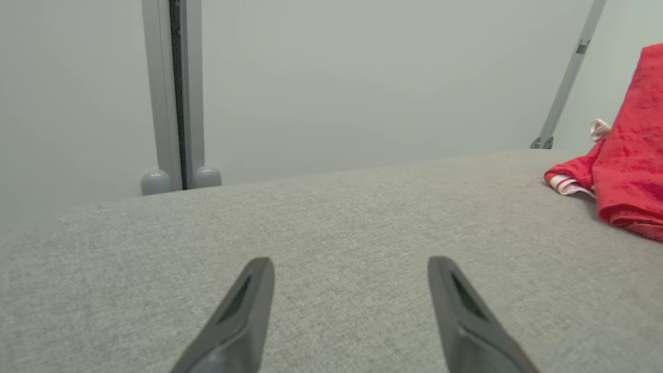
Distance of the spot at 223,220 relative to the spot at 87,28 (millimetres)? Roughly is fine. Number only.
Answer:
363
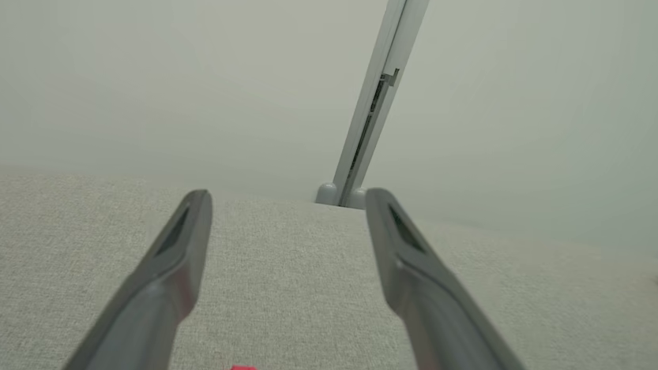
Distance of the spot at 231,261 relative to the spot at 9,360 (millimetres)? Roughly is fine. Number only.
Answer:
161
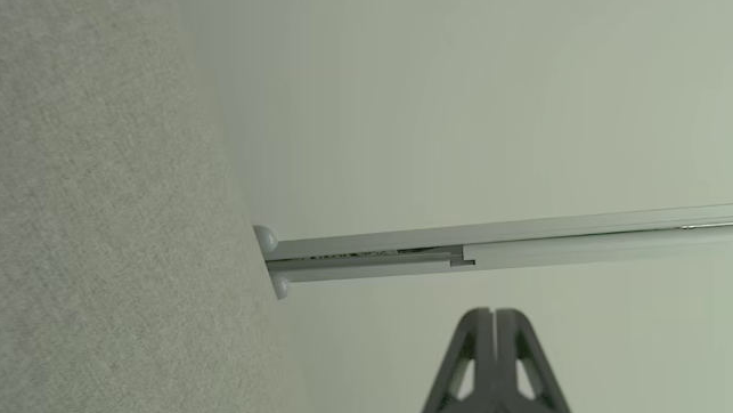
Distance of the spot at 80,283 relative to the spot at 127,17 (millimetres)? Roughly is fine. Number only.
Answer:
129
